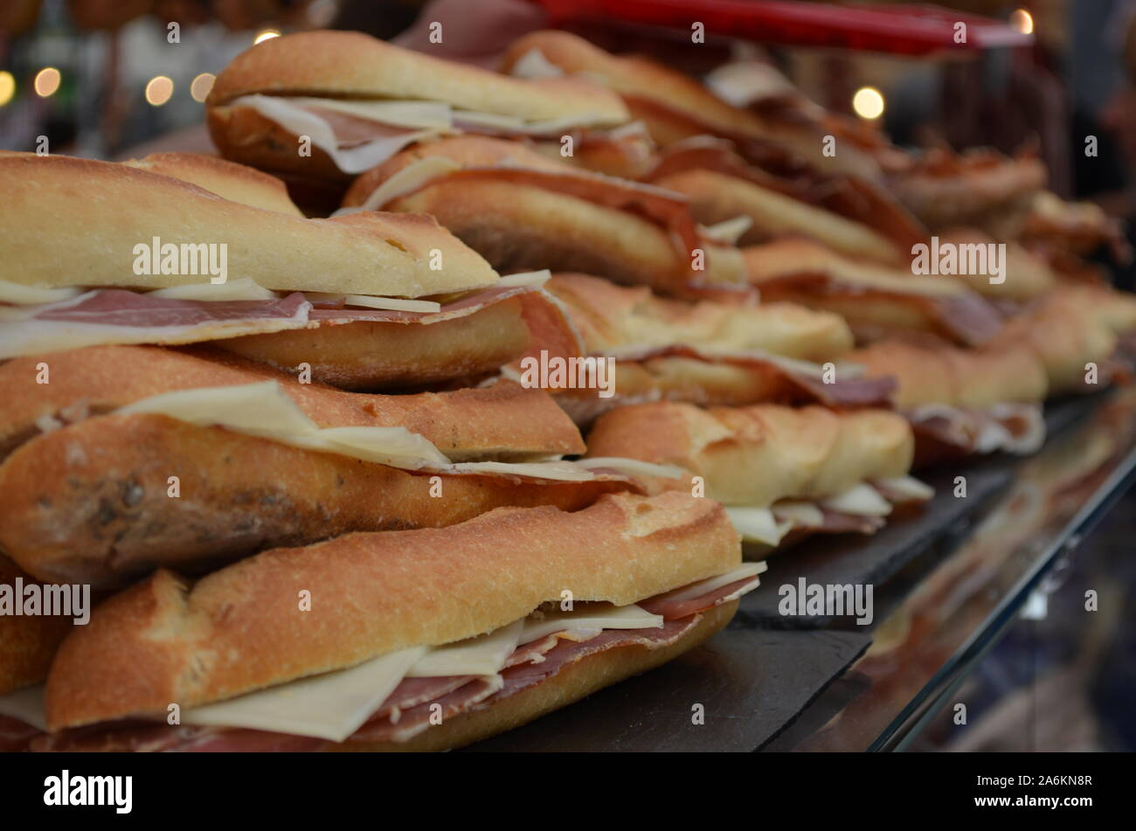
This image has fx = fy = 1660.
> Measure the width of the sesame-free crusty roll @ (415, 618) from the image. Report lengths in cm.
6.0 centimeters
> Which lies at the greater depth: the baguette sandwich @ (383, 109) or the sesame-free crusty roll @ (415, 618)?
the baguette sandwich
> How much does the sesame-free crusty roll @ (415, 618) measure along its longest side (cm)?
20.1 centimeters
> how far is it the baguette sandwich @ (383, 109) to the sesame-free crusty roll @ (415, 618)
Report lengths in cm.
22.1 centimeters
